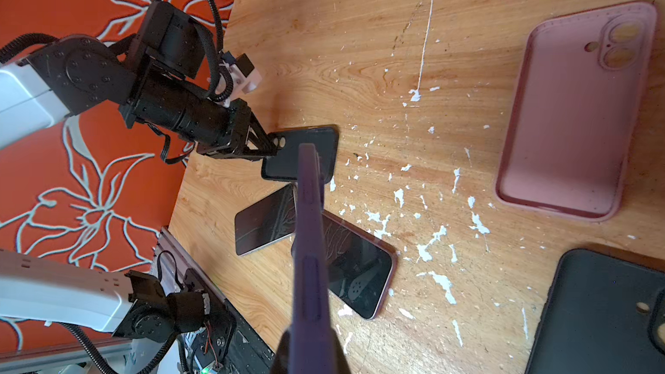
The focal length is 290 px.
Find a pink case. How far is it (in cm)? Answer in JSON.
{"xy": [581, 87], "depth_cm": 22.5}
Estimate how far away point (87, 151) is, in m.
0.630
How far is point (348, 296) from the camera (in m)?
0.321
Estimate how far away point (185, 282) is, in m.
0.593
